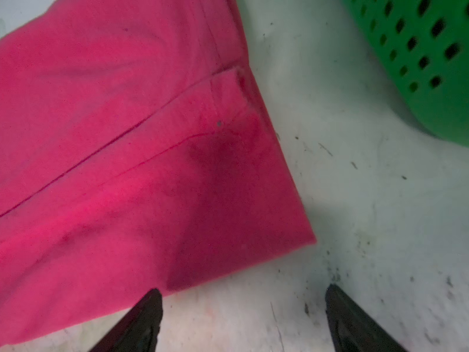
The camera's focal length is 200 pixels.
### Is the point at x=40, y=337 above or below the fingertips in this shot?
Below.

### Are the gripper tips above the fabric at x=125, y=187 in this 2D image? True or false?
False.

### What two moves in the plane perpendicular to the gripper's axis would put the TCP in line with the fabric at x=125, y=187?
Left by 6.6 centimeters and up by 3.2 centimeters.

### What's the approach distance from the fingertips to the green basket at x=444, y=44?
0.9 centimeters.

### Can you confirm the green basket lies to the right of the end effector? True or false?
True.

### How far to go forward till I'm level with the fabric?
4.3 centimeters.

